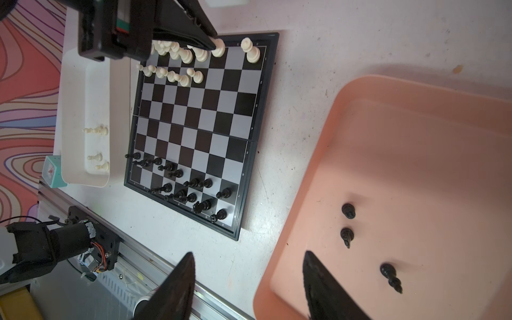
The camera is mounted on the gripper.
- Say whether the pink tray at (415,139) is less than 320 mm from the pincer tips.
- Yes.
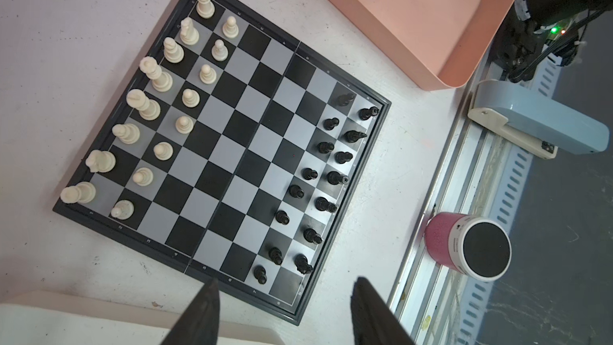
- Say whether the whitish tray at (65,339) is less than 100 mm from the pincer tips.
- No.
